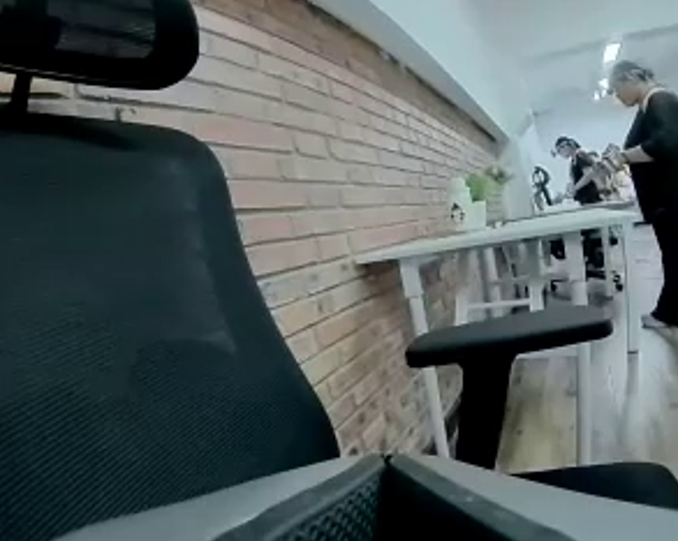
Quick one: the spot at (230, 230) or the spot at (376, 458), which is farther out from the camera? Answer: spot at (230, 230)
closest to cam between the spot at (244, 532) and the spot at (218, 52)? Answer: spot at (244, 532)
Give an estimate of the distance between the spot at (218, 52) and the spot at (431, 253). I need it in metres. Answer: 0.645
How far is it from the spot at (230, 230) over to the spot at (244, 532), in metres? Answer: 0.449
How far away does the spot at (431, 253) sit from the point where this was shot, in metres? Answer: 0.839
